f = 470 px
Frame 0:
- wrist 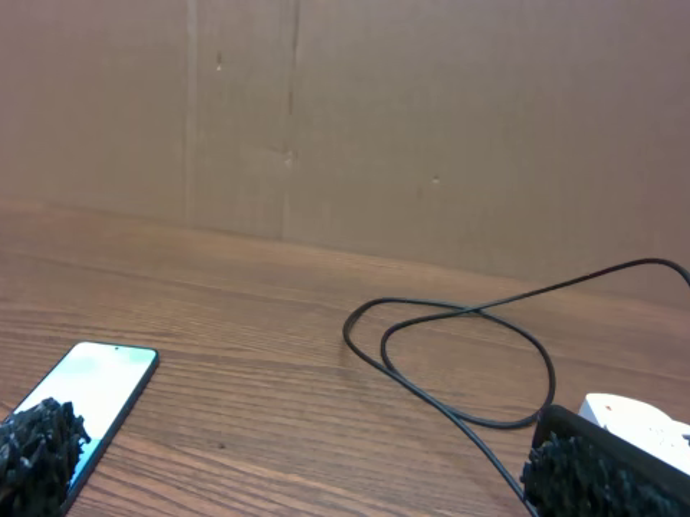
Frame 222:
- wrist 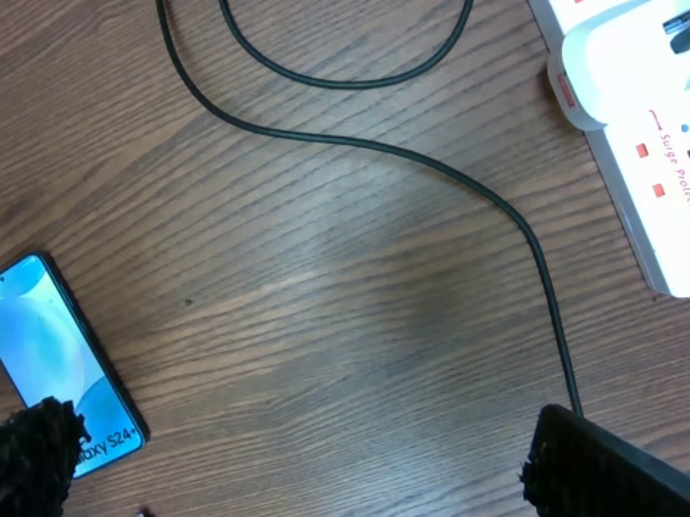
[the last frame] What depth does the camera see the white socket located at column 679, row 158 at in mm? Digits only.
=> 249
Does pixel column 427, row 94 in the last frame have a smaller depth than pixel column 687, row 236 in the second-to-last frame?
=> Yes
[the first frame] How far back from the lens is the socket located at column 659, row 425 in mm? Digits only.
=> 315
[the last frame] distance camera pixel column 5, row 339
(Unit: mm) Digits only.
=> 318
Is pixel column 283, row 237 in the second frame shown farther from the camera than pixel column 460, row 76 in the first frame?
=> No
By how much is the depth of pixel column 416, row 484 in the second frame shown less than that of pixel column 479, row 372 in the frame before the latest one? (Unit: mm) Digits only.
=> 124
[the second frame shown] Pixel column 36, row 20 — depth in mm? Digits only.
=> 296
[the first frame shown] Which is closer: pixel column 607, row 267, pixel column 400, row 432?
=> pixel column 400, row 432
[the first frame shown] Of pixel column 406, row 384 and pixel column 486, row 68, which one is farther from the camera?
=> pixel column 486, row 68
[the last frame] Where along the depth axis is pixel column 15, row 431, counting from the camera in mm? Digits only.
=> 71
